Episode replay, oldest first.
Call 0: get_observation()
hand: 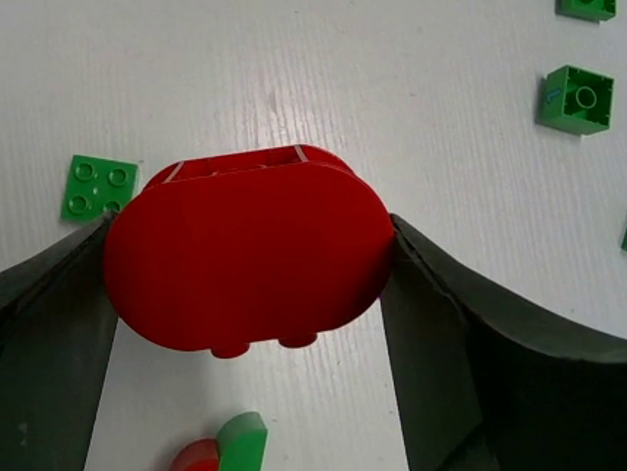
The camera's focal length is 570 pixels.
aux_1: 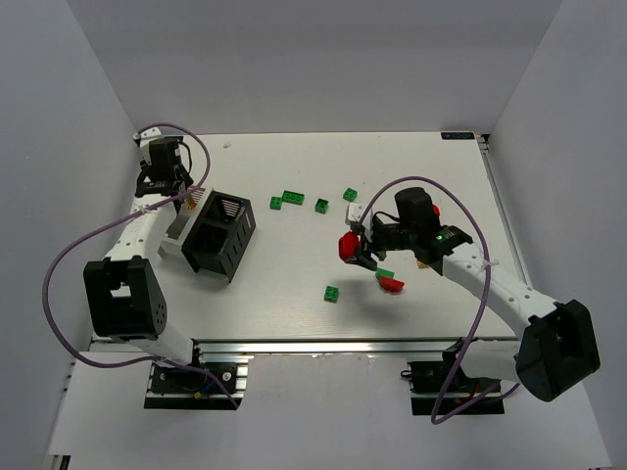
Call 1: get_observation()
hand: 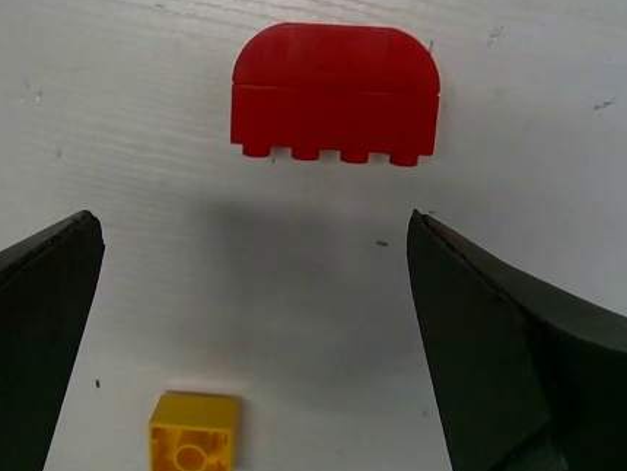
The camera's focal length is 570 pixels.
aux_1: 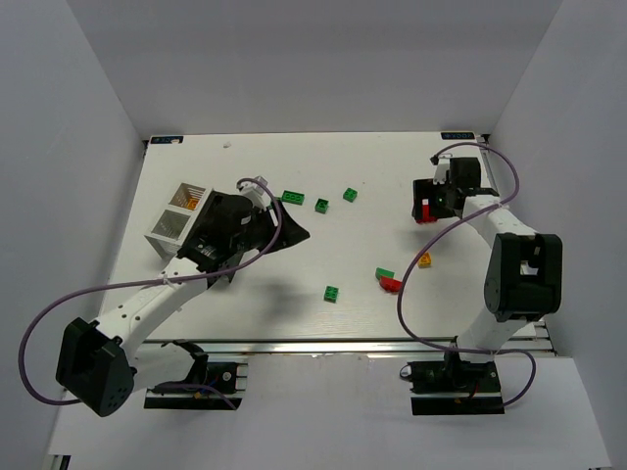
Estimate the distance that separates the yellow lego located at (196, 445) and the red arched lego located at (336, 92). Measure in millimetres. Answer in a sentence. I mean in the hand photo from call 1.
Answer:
I'd say 144 millimetres.
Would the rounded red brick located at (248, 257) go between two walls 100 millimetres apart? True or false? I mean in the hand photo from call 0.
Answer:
True
